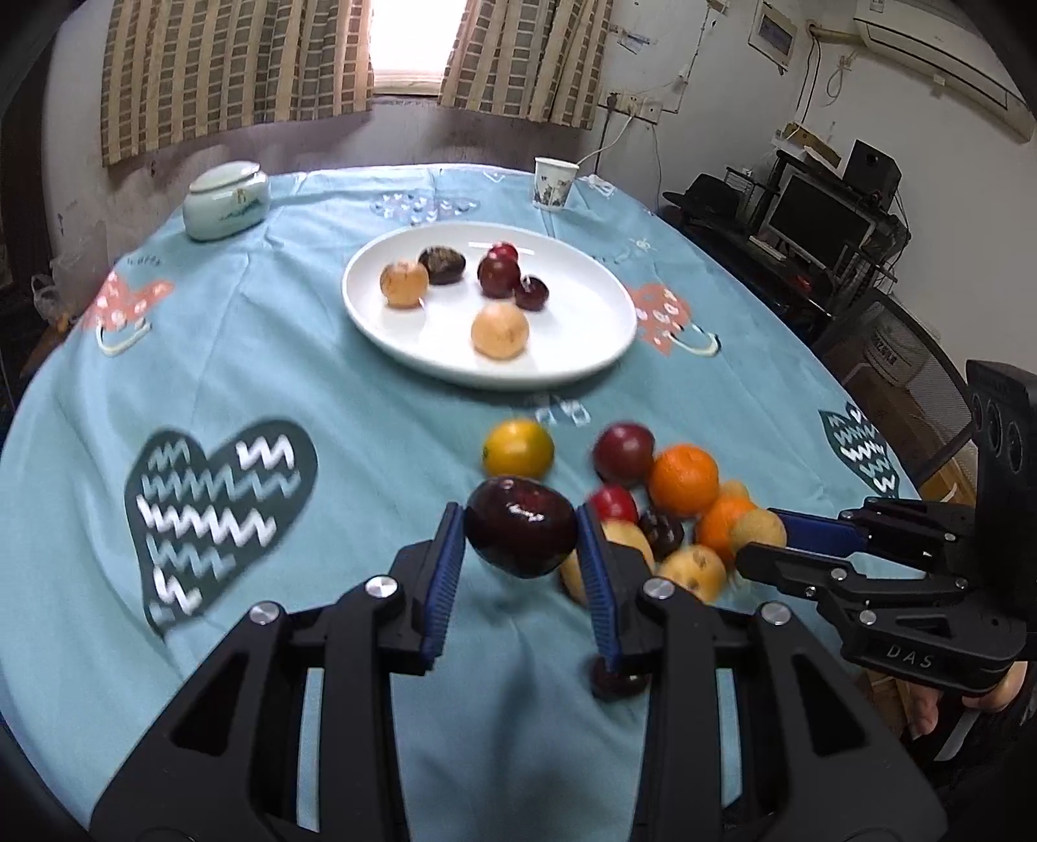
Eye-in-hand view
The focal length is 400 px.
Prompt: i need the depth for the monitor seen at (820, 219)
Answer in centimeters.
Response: Around 104.0 cm

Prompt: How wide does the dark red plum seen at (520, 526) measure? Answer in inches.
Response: Around 1.3 in

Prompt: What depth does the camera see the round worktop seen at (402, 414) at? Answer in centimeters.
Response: Around 24.9 cm

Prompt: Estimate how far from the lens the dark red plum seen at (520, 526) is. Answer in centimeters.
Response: Around 10.3 cm

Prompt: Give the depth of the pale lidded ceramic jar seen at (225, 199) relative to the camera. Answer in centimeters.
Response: Around 34.8 cm

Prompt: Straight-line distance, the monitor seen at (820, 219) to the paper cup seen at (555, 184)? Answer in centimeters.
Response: Around 123.2 cm

